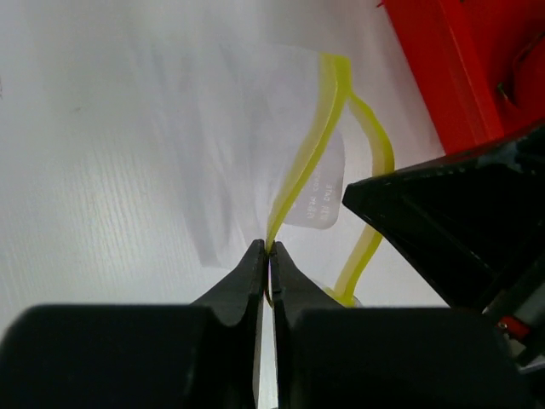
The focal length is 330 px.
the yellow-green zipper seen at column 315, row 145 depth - 28.1 centimeters
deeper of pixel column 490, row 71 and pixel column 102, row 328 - pixel column 490, row 71
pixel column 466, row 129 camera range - 26.0 centimeters
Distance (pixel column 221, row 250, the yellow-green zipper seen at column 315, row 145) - 11.9 centimeters
